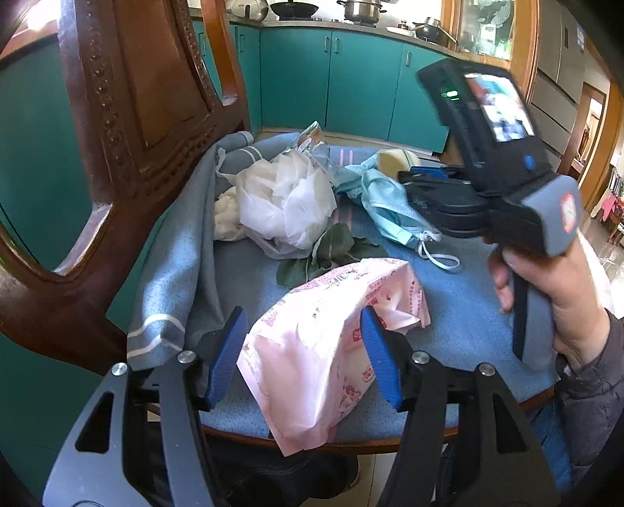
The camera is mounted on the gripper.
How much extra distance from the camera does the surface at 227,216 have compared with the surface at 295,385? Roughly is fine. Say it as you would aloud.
Four inches
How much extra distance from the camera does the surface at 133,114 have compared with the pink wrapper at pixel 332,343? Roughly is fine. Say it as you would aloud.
One inch
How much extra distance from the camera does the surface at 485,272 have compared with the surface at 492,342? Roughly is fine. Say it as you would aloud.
Two inches
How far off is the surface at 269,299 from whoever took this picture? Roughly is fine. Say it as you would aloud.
Seven inches
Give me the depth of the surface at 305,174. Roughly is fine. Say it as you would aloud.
Seven inches
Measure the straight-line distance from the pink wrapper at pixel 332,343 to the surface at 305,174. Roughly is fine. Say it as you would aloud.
Five inches
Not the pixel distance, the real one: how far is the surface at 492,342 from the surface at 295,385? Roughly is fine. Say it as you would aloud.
Seven inches
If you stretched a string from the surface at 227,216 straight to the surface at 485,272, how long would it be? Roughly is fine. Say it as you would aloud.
Eleven inches
